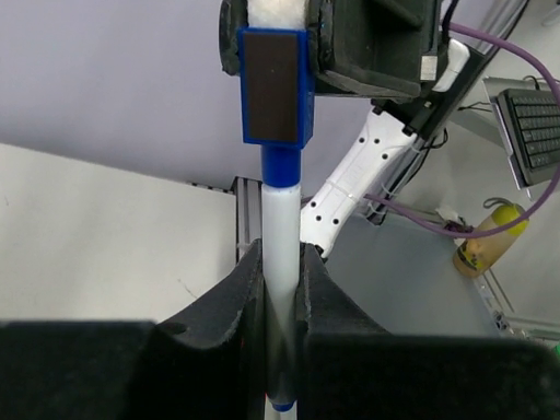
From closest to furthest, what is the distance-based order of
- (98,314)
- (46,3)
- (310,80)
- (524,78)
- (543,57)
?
(310,80) < (98,314) < (46,3) < (524,78) < (543,57)

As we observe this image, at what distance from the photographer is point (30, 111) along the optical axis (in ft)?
2.335

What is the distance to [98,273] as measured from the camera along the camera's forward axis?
1.936 feet

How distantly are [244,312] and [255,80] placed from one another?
4.5 centimetres

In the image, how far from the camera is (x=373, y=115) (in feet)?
1.634

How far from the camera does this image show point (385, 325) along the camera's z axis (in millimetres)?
700

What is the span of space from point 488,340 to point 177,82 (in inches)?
28.41

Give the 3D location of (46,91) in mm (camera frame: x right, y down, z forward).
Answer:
(-369, -188, 690)

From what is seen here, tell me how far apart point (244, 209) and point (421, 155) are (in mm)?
345

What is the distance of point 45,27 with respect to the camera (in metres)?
0.624

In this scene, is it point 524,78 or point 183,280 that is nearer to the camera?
point 183,280

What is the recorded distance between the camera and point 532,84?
696 mm

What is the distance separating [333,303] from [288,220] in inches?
0.89

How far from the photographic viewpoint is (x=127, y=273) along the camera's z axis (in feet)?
1.987

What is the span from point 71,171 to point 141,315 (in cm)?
28.9

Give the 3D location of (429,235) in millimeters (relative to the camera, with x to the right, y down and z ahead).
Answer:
(334, 57, 940)

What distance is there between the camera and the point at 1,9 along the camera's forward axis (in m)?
0.604

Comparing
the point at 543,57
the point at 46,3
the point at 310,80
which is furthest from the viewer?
the point at 543,57

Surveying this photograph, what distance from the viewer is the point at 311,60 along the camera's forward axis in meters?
0.079

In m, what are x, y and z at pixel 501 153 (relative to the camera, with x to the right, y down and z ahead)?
(0.514, -0.131, 0.958)

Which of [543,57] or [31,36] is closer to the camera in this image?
[31,36]

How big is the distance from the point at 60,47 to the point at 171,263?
36.0 centimetres

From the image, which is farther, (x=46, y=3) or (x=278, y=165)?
(x=46, y=3)
